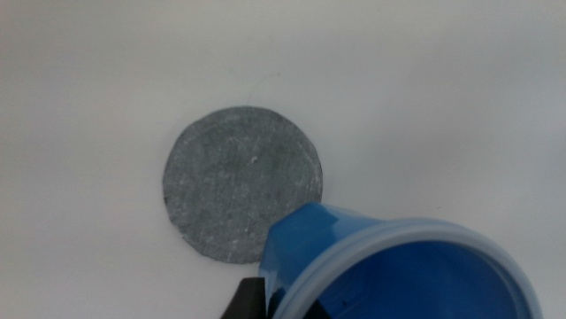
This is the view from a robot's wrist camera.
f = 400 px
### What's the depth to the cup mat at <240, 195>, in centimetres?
About 21.9 centimetres.

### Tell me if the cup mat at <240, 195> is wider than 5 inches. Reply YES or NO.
NO.

